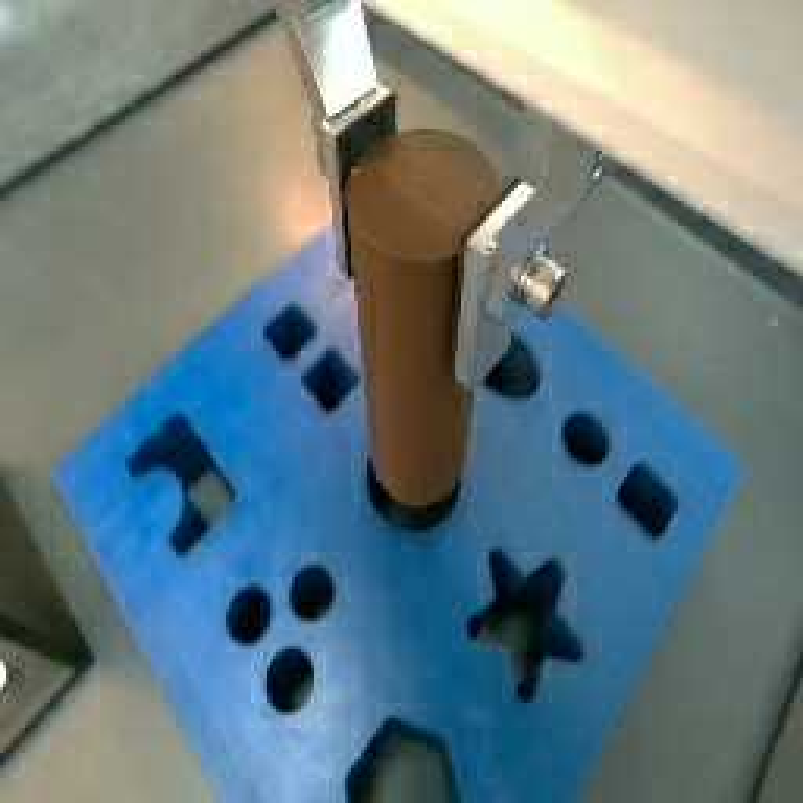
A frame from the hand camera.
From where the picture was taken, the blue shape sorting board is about 19.8 centimeters away.
